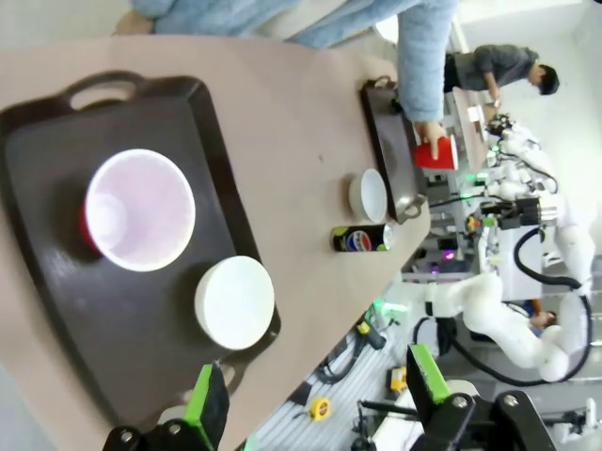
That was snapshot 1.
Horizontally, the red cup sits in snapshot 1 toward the right.
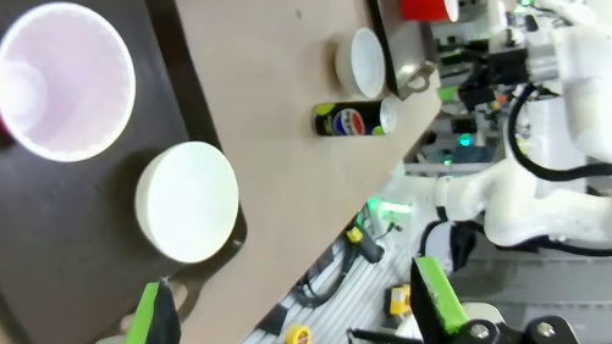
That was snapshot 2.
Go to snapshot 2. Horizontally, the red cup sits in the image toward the right.
